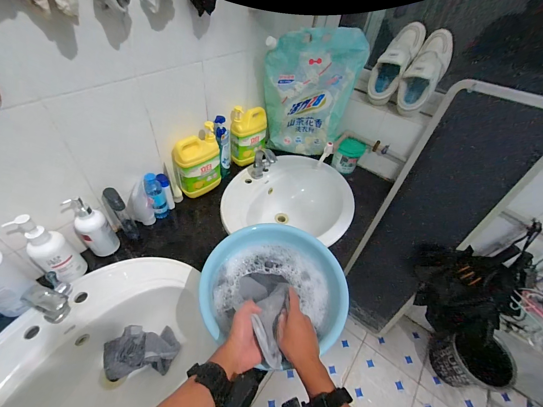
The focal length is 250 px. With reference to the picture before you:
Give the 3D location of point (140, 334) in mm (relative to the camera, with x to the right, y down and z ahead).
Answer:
(-351, 351, 665)

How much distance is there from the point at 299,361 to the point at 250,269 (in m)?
0.262

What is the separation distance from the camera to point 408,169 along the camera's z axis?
94.1 centimetres

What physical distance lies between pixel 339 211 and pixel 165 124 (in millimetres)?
676

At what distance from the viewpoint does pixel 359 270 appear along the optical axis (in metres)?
1.396

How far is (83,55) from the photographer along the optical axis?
1.606 feet

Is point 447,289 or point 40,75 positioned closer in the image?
point 40,75

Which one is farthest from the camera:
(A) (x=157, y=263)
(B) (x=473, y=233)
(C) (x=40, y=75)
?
(B) (x=473, y=233)

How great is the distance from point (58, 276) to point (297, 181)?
2.597 ft

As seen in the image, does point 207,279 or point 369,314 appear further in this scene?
point 369,314

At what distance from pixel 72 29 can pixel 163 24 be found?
7.41 inches

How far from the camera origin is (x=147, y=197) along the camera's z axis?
742mm

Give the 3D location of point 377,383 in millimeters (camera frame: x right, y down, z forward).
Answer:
(524, 887, 1222)

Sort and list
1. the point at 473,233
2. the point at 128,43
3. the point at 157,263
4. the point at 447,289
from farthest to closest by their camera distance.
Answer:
the point at 447,289, the point at 473,233, the point at 157,263, the point at 128,43

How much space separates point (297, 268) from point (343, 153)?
1.844 ft

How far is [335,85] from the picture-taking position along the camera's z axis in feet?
3.112

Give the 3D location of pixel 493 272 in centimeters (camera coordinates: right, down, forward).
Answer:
(83.8, 26.1, 93.5)

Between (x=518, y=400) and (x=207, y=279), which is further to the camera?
(x=518, y=400)

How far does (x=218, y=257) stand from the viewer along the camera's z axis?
0.607 m

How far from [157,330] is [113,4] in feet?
2.454

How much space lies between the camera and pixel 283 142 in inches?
43.31

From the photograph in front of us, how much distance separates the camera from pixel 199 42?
0.658 m

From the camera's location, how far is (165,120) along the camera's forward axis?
2.329 ft
